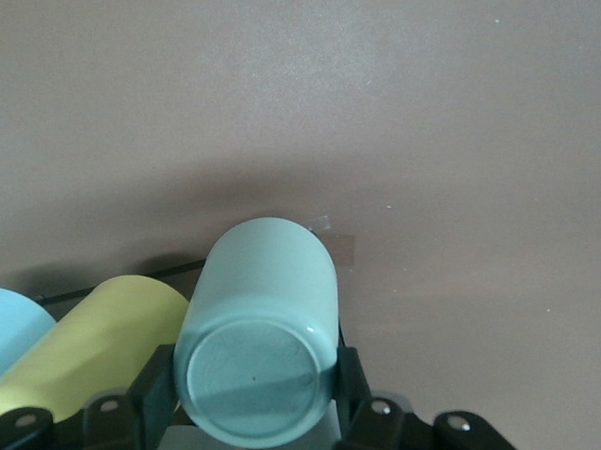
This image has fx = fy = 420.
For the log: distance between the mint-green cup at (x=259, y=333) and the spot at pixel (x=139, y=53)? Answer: 20.7 cm
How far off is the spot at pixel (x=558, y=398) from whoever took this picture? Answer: 34.2 cm
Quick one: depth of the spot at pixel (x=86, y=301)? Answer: 20.0 cm
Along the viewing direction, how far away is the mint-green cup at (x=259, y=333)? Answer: 13.6 cm
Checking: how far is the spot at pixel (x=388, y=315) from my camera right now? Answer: 31.3 cm
